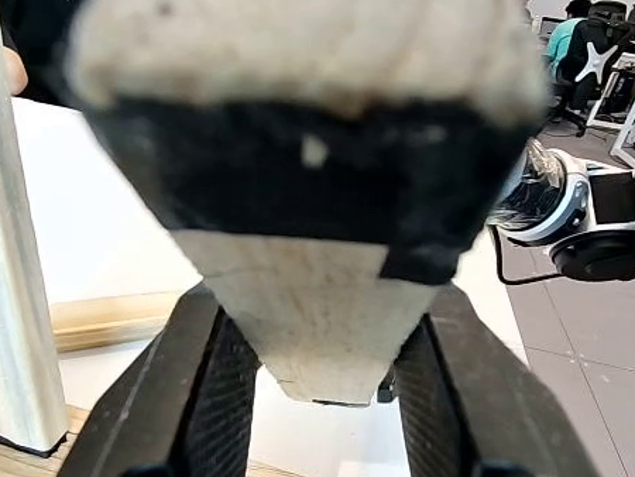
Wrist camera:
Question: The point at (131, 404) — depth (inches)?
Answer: Measured from the camera, the point at (131, 404) is 2.3 inches away.

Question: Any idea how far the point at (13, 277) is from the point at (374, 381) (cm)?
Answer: A straight line from the point at (13, 277) to the point at (374, 381) would be 17.4 centimeters long.

